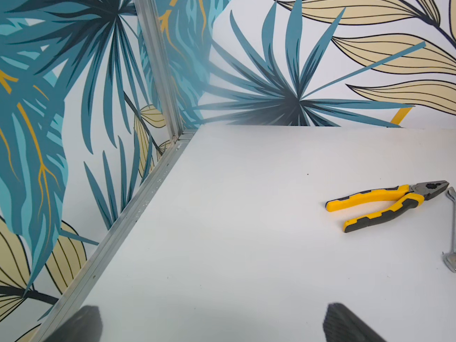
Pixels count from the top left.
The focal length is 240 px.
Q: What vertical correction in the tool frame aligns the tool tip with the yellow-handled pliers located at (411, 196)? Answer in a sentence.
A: It's 3.2 inches down in the gripper's frame.
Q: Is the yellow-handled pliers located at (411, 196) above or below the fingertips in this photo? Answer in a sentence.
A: In the photo, the yellow-handled pliers located at (411, 196) is above the fingertips.
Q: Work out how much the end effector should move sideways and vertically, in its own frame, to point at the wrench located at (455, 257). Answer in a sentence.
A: Shift 11.0 inches right and 4.3 inches down.
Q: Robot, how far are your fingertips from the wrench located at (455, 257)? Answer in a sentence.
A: That's about 13.0 inches.
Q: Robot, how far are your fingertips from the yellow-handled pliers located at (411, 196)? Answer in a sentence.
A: That's about 14.4 inches.
